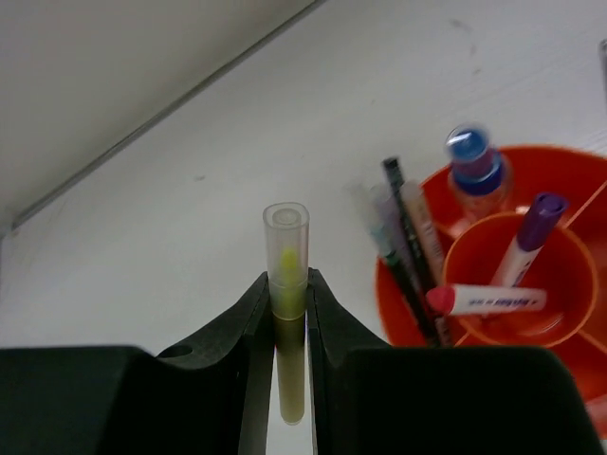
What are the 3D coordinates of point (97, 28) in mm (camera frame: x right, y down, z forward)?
(-225, -218, 401)

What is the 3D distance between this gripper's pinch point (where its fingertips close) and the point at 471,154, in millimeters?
88

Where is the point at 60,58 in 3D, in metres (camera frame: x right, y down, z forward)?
(-0.280, -0.196, 0.423)

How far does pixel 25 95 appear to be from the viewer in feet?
1.496

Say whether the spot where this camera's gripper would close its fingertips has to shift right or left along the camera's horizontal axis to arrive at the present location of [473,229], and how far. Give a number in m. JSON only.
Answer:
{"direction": "right", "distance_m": 0.087}

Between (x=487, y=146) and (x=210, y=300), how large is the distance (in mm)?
339

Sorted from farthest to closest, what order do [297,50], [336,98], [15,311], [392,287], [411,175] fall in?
[15,311], [297,50], [336,98], [411,175], [392,287]

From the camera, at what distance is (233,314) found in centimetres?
9.8

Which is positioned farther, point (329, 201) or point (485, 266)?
point (329, 201)

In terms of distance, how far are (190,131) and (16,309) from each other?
46.1cm

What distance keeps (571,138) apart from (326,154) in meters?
0.201

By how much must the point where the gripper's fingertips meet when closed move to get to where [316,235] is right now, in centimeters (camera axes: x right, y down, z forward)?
(1.6, -1.4, 21.2)

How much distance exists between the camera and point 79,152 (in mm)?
577

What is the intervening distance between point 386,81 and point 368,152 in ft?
0.230

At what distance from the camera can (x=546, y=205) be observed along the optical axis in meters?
0.150

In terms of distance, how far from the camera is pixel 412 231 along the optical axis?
217 millimetres

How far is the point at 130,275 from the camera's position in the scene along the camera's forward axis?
493 mm

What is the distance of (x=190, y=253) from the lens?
0.444 m

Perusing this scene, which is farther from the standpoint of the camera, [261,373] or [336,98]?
[336,98]

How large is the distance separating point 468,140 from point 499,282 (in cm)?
9.0

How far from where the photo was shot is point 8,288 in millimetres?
666

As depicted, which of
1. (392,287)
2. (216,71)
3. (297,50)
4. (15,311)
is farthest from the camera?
(15,311)

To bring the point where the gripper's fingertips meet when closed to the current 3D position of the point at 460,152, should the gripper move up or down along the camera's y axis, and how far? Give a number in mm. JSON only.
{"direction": "up", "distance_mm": 51}

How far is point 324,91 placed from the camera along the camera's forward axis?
0.388 meters

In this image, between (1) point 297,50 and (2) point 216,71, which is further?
(2) point 216,71

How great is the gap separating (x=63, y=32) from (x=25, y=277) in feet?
1.460

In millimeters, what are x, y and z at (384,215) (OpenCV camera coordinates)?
(44, -8, 210)
